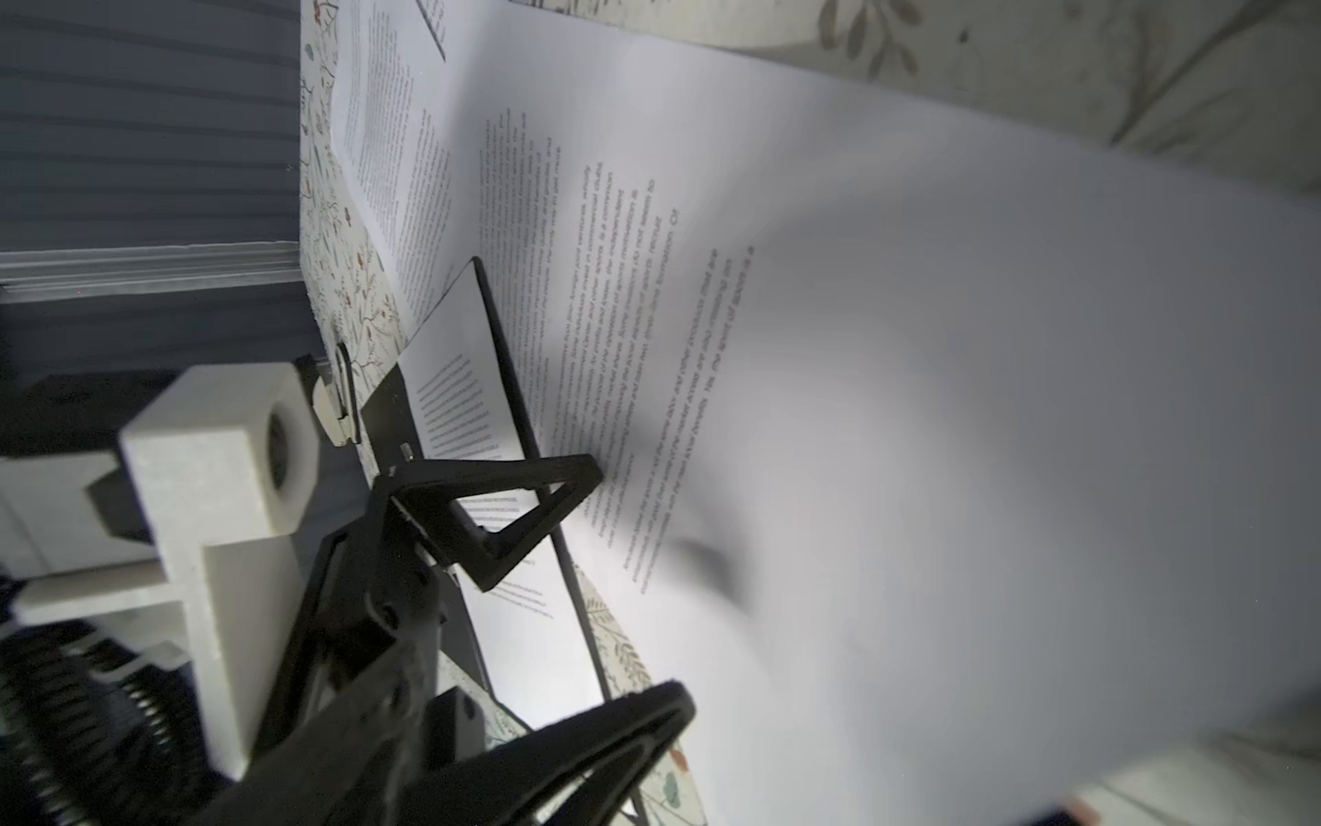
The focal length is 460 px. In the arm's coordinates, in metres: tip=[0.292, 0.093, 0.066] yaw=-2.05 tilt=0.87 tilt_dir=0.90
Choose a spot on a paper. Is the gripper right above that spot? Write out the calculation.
Paper: pixel (919, 351)
Where the gripper would land: (794, 542)
Gap right in the picture ≈ 0.023 m
Gap up in the picture ≈ 0.057 m
Picture right, in the arm's axes = (cos(yaw), sin(yaw)) = (cos(-2.05), sin(-2.05)) = (-0.461, -0.887)
Picture up, in the arm's axes = (-sin(yaw), cos(yaw)) = (0.887, -0.461)
Move = gap right × picture right + gap up × picture up = 0.023 × (-0.461, -0.887) + 0.057 × (0.887, -0.461) = (0.040, -0.047) m
New position = tip + move = (0.292, 0.093) + (0.040, -0.047) = (0.332, 0.046) m
Length of the move = √(0.040² + (-0.047)²) = 0.062 m
Lined up (within 0.02 m)? 0.062 ≥ 0.02, so no
